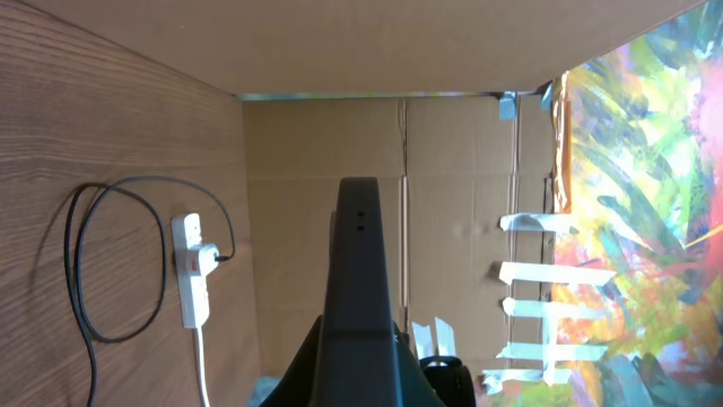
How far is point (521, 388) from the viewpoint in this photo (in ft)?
3.549

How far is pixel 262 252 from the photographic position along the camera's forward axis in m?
1.047

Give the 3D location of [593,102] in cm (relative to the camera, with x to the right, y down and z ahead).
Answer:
(61.4, -27.0, 96.7)

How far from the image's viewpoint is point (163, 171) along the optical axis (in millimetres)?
604

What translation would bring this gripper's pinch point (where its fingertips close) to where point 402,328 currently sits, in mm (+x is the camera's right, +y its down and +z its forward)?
(117, 325, 965)

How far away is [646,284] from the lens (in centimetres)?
103.1

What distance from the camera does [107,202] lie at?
1.554 feet

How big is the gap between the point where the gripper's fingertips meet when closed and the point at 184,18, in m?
0.466

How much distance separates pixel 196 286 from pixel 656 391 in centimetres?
130.6

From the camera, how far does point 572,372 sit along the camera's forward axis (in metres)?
1.072

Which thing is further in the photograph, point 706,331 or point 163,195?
point 706,331

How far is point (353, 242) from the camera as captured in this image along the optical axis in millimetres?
99

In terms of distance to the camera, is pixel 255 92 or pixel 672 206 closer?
pixel 255 92

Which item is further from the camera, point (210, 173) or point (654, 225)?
point (654, 225)

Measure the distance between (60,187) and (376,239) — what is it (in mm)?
453

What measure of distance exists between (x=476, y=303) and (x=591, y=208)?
0.412m

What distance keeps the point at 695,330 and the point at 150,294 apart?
4.564 feet

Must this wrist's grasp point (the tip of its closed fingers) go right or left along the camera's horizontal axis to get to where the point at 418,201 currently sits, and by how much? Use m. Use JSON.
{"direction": "right", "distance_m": 0.155}

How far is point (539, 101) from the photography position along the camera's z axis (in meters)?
0.970

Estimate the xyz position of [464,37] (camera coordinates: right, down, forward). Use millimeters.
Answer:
(146, -237, 521)

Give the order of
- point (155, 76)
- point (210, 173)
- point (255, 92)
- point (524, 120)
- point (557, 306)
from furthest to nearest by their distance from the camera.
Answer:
point (557, 306), point (524, 120), point (255, 92), point (210, 173), point (155, 76)

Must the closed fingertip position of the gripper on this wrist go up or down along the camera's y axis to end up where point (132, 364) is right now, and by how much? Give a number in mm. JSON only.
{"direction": "down", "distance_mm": 193}

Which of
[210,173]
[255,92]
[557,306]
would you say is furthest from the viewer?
[557,306]

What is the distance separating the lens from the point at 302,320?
1.069 meters

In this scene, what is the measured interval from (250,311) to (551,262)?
85.3 cm

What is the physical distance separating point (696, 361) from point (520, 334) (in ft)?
1.705

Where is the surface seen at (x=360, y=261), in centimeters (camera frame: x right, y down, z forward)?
(0.0, 1.5, 9.3)
